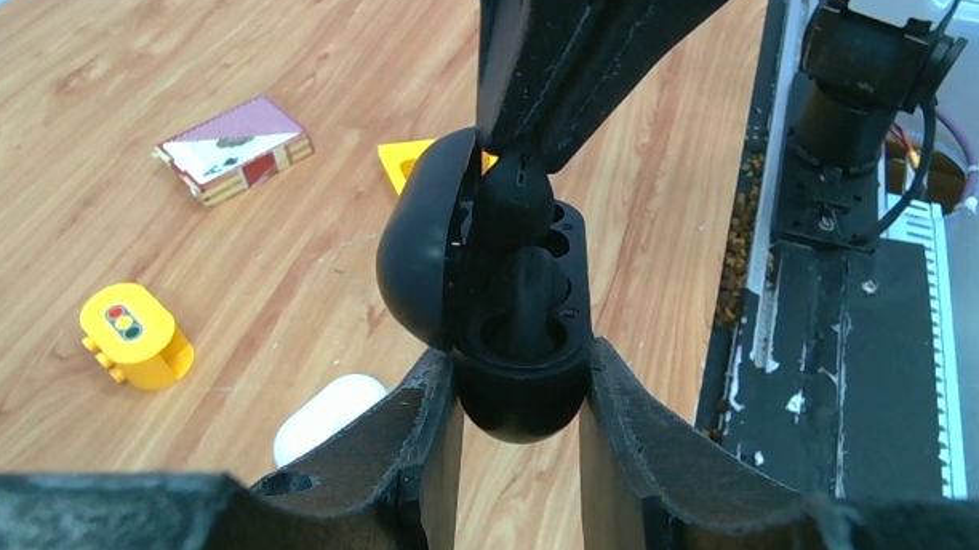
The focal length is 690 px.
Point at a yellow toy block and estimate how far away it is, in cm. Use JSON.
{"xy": [138, 346], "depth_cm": 37.9}
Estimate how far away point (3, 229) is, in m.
0.472
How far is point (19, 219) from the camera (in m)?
0.479
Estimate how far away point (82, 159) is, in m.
0.520
